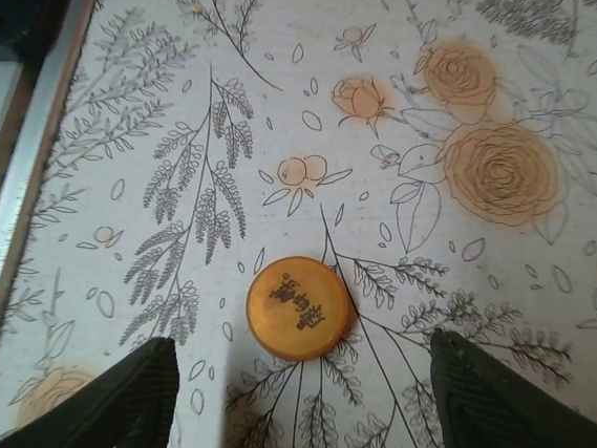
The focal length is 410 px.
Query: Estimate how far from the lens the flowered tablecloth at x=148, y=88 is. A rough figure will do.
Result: 6 in
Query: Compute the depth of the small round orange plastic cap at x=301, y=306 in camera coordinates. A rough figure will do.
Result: 5 in
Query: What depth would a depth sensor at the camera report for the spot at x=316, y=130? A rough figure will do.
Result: 6 in
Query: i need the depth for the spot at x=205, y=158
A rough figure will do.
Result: 6 in
